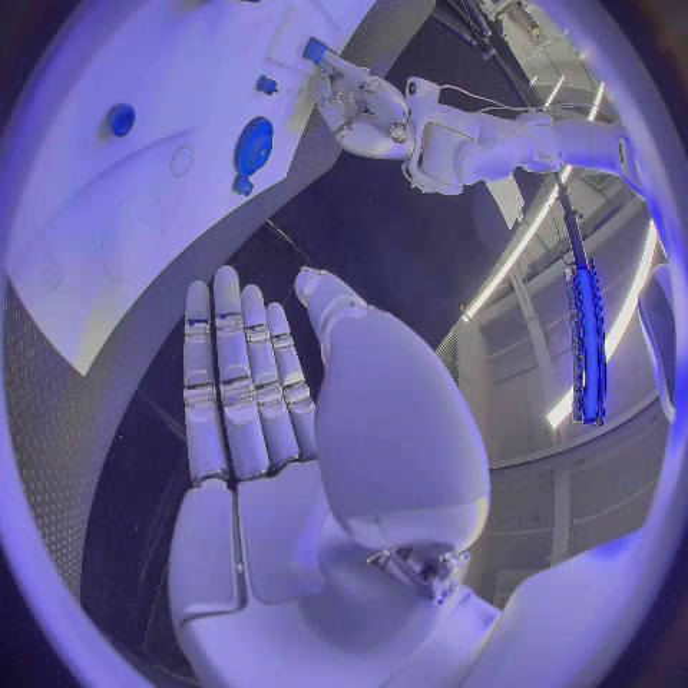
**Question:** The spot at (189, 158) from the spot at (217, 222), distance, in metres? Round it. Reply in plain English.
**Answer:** The actual distance between the spot at (189, 158) and the spot at (217, 222) is close to 0.11 metres.

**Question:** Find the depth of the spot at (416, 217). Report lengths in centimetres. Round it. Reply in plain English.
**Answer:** From where the picture was taken, the spot at (416, 217) is about 72 centimetres away.

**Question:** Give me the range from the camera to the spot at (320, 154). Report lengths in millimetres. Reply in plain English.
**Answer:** From the lens, the spot at (320, 154) is about 388 millimetres away.

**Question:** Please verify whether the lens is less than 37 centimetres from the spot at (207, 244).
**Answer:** Yes.

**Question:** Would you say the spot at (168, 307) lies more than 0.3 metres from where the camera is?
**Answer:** No.

